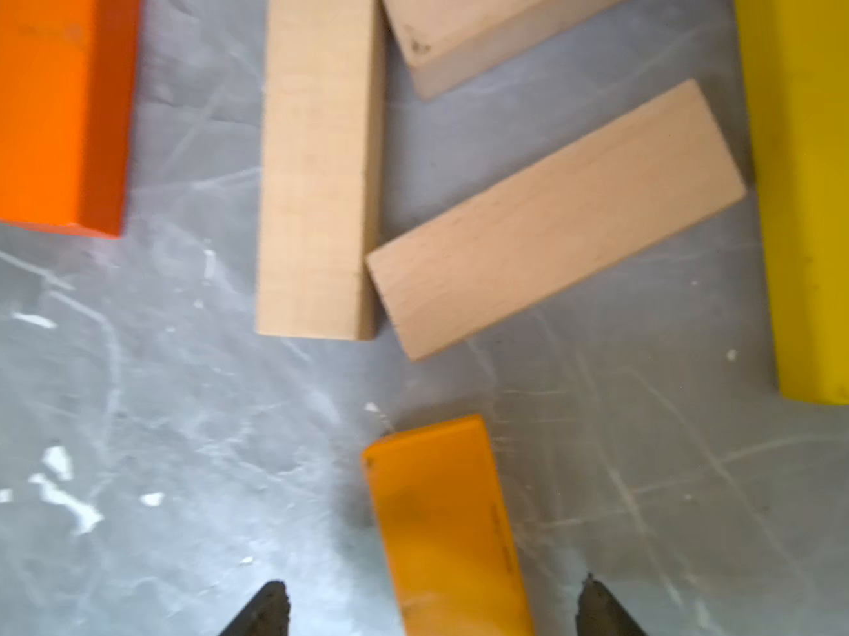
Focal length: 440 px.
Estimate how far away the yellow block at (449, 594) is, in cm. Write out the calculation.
True size ~ 2.7 cm
Opposite edges: (400, 606), (520, 578)
Size in the image = sqrt((520 - 400)**2 + (606 - 578)**2) = 123 px
Distance = focal length * true size / size in the image = 440 * 2.7 / 123 = 9.7 cm
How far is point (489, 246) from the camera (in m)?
0.10
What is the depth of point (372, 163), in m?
0.10
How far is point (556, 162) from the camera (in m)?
0.09
